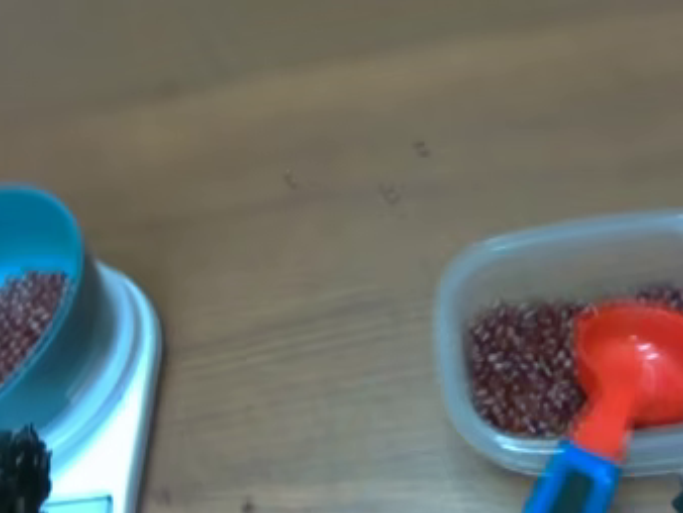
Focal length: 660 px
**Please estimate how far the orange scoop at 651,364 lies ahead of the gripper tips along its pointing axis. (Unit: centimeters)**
19.8

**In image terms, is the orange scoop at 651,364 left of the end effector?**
No.

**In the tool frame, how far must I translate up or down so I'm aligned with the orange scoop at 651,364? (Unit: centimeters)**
down by 12.7

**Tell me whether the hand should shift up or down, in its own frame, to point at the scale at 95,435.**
down

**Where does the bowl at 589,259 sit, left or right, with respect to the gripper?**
right

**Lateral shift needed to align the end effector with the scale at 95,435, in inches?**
left by 6.2

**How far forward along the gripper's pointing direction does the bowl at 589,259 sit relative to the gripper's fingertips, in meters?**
0.234

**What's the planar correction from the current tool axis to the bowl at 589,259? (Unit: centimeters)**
right by 11.2, then down by 8.6

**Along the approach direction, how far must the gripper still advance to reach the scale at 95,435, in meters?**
0.218

